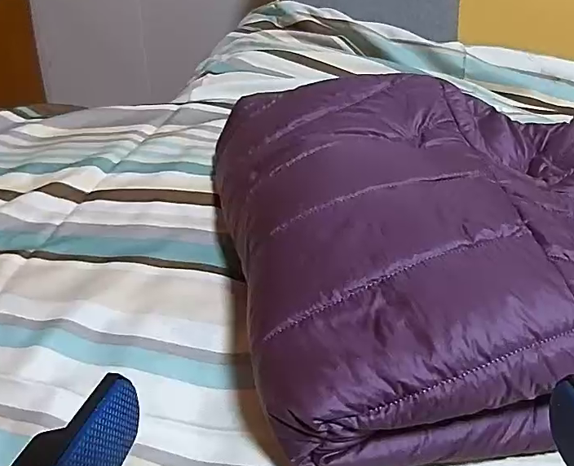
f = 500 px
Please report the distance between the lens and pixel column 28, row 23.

56.7 in

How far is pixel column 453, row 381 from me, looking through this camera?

7.6 in

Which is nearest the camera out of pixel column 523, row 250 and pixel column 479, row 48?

pixel column 523, row 250

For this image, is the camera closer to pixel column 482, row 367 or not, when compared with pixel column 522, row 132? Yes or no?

yes

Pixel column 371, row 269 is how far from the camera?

9.1 in

